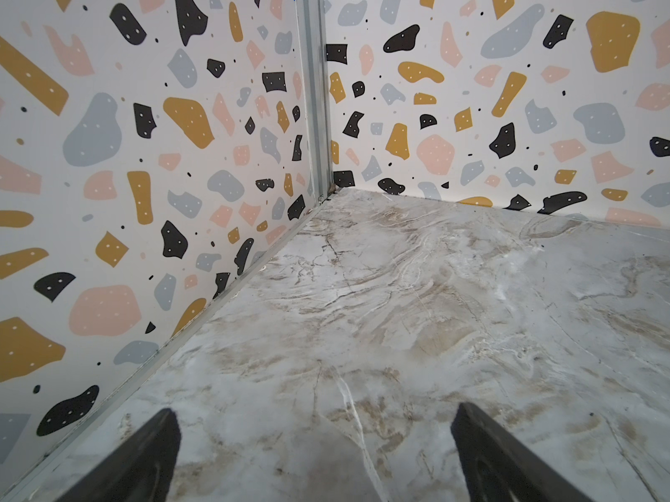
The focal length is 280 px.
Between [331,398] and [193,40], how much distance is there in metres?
0.363

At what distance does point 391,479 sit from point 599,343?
0.678 ft

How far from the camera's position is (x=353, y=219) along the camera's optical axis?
44.0 cm

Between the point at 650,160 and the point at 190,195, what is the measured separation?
0.564 metres

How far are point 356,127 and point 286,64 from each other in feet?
0.487

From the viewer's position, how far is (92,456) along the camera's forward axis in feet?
0.608

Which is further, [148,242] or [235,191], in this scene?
[235,191]

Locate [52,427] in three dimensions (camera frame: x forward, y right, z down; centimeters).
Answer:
(23.1, -25.8, 15.0)

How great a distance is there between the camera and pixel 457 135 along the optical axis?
0.455 meters

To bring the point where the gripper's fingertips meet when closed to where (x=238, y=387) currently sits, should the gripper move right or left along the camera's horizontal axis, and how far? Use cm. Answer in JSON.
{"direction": "left", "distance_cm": 7.3}

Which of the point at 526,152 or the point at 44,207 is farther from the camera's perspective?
the point at 526,152

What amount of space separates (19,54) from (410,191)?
49.2 centimetres

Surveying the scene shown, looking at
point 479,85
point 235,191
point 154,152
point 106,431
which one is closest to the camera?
point 106,431

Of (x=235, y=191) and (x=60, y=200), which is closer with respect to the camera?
(x=60, y=200)

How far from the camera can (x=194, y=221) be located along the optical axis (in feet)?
1.107

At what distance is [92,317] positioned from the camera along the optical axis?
0.821 feet

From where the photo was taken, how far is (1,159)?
7.32 inches

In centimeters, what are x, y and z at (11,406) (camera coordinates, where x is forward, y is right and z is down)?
(20.5, -26.4, 11.8)

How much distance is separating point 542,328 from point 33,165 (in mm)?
435

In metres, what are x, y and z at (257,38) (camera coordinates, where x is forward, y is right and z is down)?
(0.379, -0.104, -0.263)

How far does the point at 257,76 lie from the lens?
0.390 metres

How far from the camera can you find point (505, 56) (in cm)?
39.2

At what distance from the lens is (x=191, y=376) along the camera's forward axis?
0.765ft

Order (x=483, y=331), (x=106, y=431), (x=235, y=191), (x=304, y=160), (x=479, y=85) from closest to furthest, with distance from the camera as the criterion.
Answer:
(x=106, y=431), (x=483, y=331), (x=235, y=191), (x=479, y=85), (x=304, y=160)

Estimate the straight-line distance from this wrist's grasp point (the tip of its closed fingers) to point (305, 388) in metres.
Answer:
0.139

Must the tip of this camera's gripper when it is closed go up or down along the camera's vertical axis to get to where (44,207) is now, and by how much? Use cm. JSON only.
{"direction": "up", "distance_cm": 8.8}

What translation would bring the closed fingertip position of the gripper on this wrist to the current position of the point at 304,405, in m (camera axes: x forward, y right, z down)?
(0.119, -0.016, 0.056)
